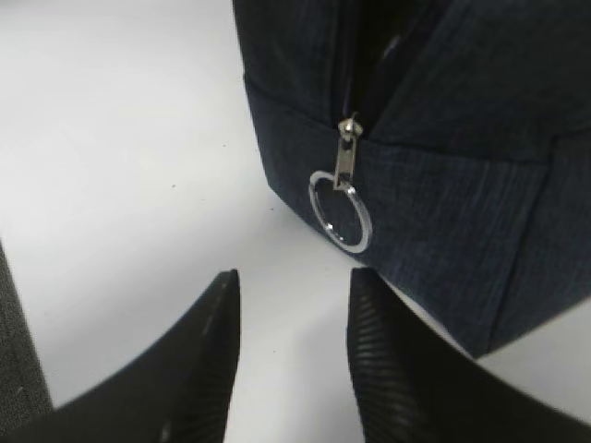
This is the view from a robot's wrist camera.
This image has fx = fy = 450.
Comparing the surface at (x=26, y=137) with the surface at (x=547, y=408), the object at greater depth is the surface at (x=26, y=137).
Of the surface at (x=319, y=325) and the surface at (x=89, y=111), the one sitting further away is the surface at (x=89, y=111).
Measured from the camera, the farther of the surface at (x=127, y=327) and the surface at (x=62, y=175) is the surface at (x=62, y=175).
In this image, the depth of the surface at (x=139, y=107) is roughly 27.5 cm.
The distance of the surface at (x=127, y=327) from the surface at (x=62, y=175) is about 10.3 cm.
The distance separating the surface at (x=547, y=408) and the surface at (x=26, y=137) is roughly 29.0 cm.
